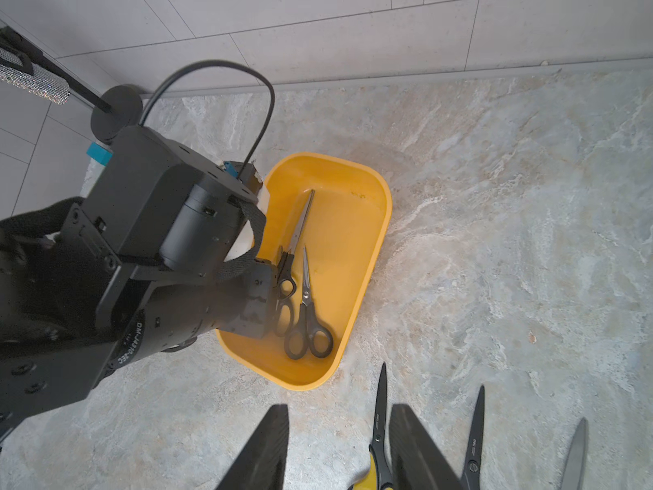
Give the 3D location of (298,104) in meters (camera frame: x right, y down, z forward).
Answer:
(-0.045, -0.213, 0.463)

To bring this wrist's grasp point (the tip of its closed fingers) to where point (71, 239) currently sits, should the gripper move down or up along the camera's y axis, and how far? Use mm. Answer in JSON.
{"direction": "up", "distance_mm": 58}

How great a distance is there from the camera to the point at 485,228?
1.080 feet

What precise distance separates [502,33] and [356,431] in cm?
49.5

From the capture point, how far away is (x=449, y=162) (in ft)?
1.189

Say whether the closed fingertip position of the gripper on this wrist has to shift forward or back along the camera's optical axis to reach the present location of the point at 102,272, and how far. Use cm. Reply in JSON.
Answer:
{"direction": "forward", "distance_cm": 4.7}

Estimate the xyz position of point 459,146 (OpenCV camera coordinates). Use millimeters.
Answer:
(177, -121, 363)

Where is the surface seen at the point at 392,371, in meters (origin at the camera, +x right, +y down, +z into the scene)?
(0.081, 0.145, 0.325)

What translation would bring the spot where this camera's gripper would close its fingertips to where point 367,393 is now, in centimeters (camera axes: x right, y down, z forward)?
(4.6, 11.6, 23.5)

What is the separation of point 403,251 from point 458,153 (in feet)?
0.466

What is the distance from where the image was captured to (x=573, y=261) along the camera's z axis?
0.959 ft

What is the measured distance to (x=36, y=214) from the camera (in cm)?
16.0

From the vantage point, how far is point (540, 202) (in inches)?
12.47

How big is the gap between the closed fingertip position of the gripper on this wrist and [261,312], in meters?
0.177

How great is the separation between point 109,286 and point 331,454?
310 mm

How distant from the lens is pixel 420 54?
39.9 cm

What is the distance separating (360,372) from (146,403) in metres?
0.343

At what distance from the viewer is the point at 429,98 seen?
39.2 centimetres

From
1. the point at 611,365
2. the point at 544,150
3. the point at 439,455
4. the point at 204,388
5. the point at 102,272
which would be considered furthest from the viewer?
the point at 204,388

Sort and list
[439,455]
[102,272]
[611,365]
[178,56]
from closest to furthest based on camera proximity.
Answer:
[439,455] < [102,272] < [611,365] < [178,56]

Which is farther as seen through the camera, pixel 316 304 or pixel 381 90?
pixel 381 90

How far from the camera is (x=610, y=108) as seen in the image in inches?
12.47

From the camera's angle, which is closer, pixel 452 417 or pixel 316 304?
pixel 452 417

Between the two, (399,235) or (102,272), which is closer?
(102,272)

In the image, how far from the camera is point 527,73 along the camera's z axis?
356mm

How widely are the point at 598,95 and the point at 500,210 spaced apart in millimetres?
171

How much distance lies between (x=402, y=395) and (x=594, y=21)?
0.459 meters
